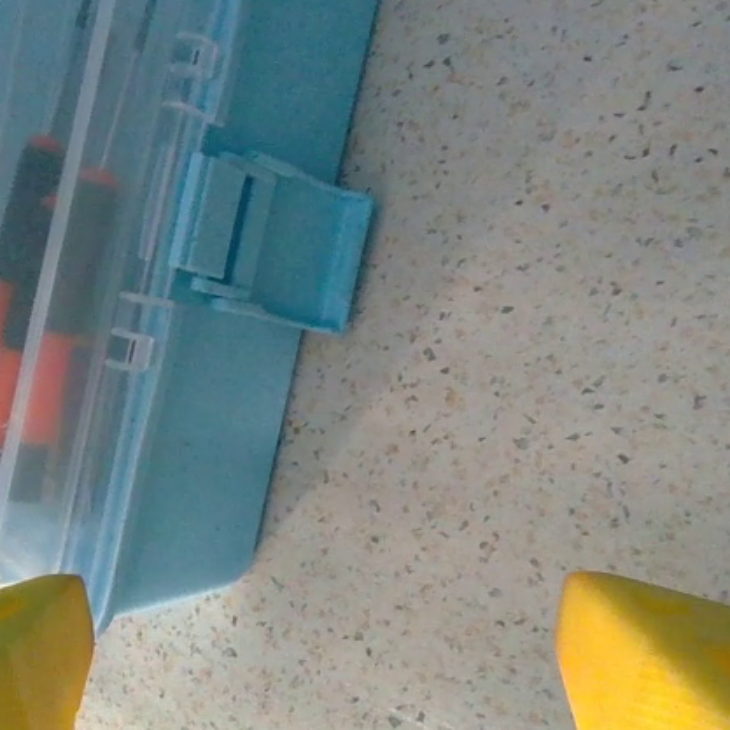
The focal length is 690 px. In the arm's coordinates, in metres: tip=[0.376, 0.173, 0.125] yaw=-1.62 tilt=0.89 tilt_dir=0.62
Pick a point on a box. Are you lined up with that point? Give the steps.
Box: at (70, 233)
Going straight down, the gripper lands at: (582, 551)
Offset right in the image ~ -0.090 m
Offset up in the image ~ 0.081 m
Image right, in the arm's axes = (cos(yaw), sin(yaw)) = (cos(-1.62), sin(-1.62)) = (-0.049, -0.999)
Image up, in the arm's axes = (-sin(yaw), cos(yaw)) = (0.999, -0.049)
Move = offset right * image right + offset up * image up = -0.090 * (-0.049, -0.999) + 0.081 * (0.999, -0.049) = (0.085, 0.086) m
Goal = tip + move = (0.376, 0.173) + (0.085, 0.086) = (0.461, 0.259) m
Length of the move = sqrt(0.085**2 + 0.086**2) = 0.121 m
Lined up (within 0.02 m)? 0.121 >= 0.02, so no
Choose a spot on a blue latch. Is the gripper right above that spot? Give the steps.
Blue latch: at (268, 238)
Going straight down, the gripper lands at: (582, 551)
Offset right in the image ~ -0.072 m
Offset up in the image ~ 0.092 m
Image right, in the arm's axes = (cos(yaw), sin(yaw)) = (cos(-1.62), sin(-1.62)) = (-0.049, -0.999)
Image up, in the arm's axes = (-sin(yaw), cos(yaw)) = (0.999, -0.049)
Move = offset right * image right + offset up * image up = -0.072 * (-0.049, -0.999) + 0.092 * (0.999, -0.049) = (0.095, 0.067) m
Goal = tip + move = (0.376, 0.173) + (0.095, 0.067) = (0.471, 0.240) m
Length of the move = sqrt(0.095**2 + 0.067**2) = 0.116 m
Lined up (within 0.02 m)? 0.116 >= 0.02, so no
